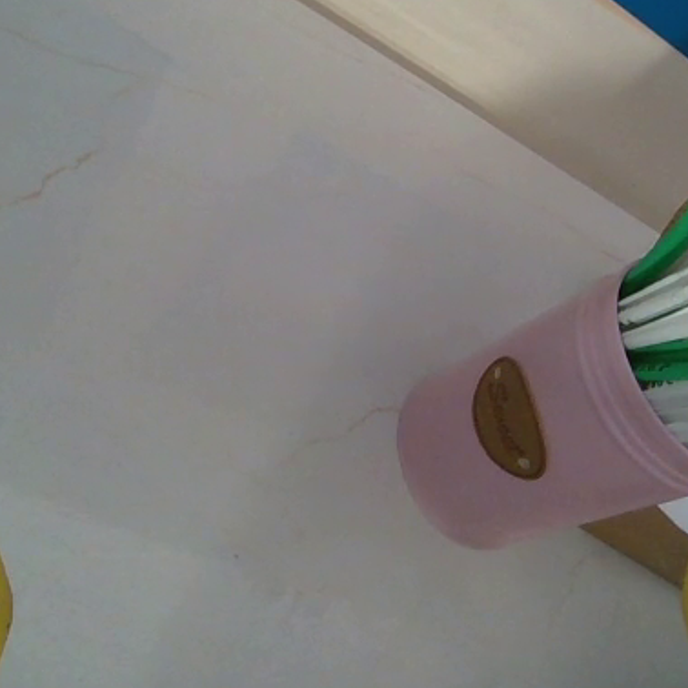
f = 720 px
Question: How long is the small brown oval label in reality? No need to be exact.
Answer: 54 mm

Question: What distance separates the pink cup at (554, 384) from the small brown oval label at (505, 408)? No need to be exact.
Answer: 31 mm

